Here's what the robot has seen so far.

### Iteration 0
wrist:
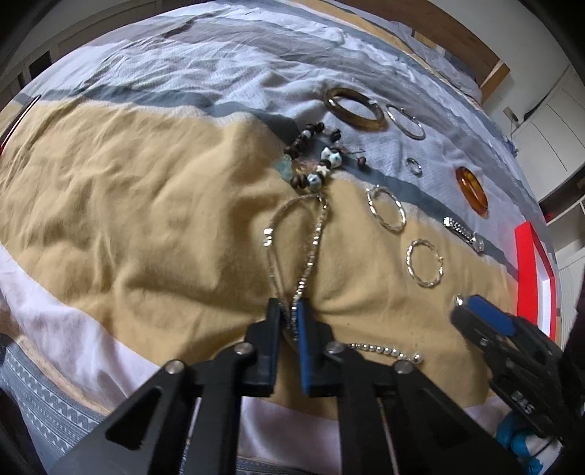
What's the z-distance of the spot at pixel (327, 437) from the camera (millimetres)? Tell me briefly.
89 mm.
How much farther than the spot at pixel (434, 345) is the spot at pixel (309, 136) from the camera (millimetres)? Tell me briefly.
About 49 mm.
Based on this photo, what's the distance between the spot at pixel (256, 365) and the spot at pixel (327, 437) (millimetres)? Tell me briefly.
Approximately 72 mm.
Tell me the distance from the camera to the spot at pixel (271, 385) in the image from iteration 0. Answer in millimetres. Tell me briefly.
65 mm from the camera.
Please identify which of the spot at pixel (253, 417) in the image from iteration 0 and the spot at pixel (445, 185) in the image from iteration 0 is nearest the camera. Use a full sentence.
The closer one is the spot at pixel (253, 417) in the image from iteration 0.

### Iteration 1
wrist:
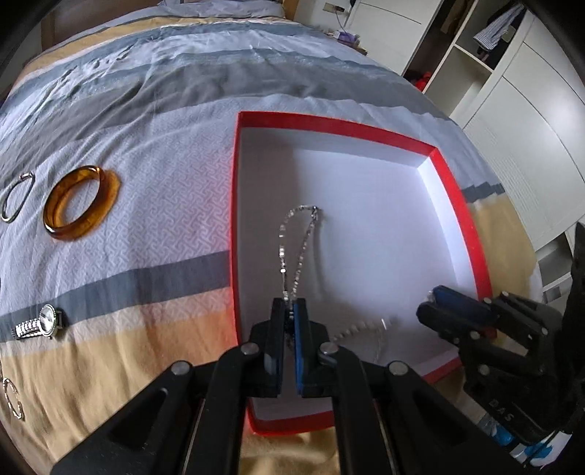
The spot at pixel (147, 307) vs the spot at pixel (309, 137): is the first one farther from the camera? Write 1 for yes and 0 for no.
0
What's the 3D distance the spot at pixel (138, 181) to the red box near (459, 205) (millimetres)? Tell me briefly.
286 mm
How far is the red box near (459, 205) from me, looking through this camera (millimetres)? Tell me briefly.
Maybe 169 mm.

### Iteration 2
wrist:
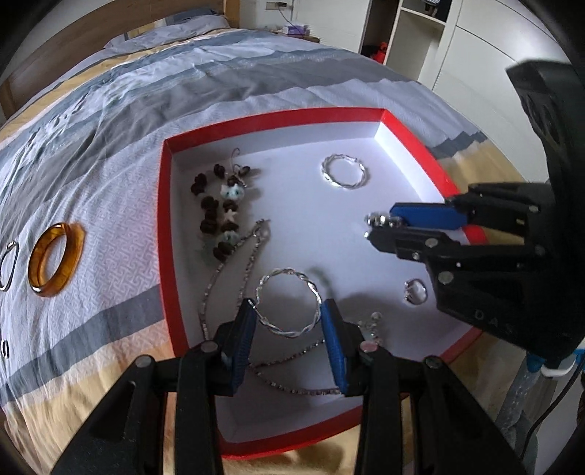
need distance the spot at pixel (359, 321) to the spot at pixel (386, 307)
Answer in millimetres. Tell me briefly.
Around 21 mm.
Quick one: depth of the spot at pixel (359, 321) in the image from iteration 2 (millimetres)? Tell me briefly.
Depth: 125 mm.

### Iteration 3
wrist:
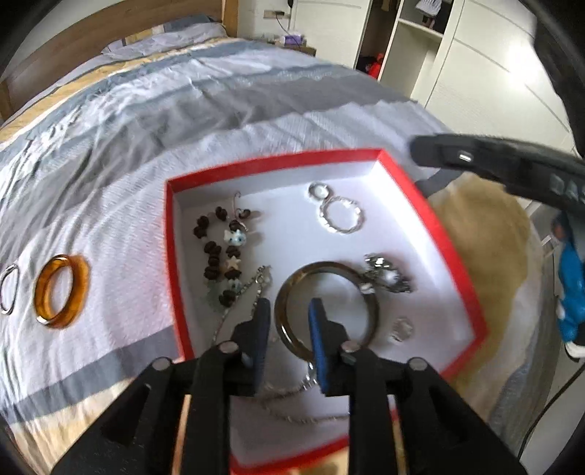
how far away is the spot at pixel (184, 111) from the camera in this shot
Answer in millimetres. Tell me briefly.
I'd say 268 mm.

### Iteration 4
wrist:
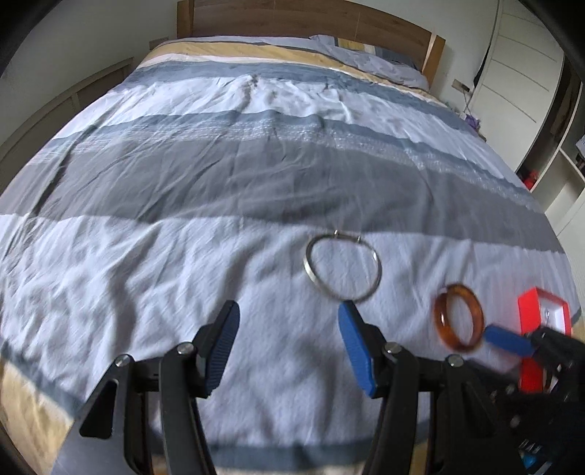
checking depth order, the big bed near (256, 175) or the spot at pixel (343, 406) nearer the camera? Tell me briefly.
Pretty sure it's the spot at pixel (343, 406).
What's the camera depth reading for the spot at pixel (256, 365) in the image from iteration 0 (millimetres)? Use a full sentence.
The spot at pixel (256, 365) in the image from iteration 0 sits about 72 mm away.

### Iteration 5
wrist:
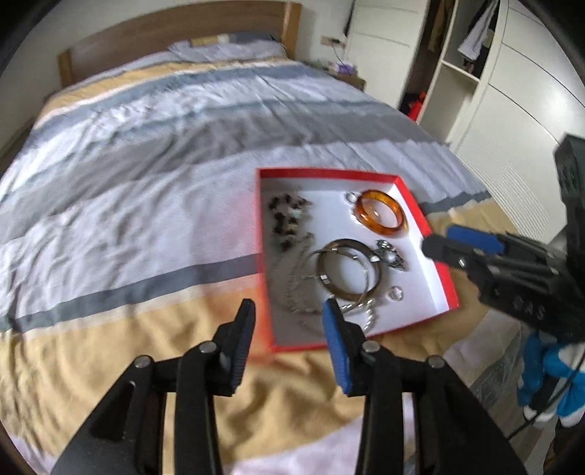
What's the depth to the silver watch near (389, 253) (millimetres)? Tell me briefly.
Estimated at 249 mm.
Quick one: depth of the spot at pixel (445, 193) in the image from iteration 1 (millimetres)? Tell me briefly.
I'd estimate 184 mm.
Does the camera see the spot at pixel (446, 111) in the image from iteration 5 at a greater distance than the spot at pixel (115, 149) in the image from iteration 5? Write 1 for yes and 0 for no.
1
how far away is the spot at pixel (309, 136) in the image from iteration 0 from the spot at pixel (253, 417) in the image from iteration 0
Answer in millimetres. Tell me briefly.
About 195 mm, straight-line.
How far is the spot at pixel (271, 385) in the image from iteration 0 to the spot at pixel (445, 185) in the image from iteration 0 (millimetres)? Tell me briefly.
261 mm or so.
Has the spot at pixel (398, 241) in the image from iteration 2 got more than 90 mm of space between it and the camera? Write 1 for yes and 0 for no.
1
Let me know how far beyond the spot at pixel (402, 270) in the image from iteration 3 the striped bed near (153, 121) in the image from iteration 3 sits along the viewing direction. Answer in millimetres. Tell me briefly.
Around 80 mm deeper.
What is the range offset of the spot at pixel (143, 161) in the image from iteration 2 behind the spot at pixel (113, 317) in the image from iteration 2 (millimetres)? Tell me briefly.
By about 68 mm.
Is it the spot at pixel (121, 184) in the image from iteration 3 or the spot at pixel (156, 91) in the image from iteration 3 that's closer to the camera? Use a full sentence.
The nearer one is the spot at pixel (121, 184) in the image from iteration 3.
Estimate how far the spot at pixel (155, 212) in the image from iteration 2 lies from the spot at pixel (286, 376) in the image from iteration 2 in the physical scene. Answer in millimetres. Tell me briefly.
Just about 147 mm.
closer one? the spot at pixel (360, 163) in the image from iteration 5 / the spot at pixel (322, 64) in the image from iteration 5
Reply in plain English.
Looks like the spot at pixel (360, 163) in the image from iteration 5.
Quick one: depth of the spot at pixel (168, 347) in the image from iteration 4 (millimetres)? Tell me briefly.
127 mm or so.
